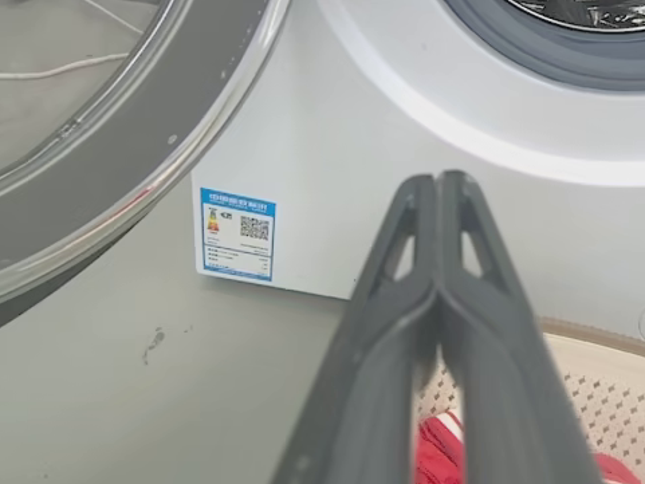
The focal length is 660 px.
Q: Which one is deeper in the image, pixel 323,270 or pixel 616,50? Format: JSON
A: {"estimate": "pixel 323,270"}
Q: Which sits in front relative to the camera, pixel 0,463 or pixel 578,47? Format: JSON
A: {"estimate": "pixel 578,47"}
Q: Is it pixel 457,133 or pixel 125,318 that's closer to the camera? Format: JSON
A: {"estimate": "pixel 457,133"}
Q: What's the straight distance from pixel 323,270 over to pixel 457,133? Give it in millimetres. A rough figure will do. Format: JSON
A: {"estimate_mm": 209}
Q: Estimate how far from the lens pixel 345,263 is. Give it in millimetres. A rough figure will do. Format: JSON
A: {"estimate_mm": 646}
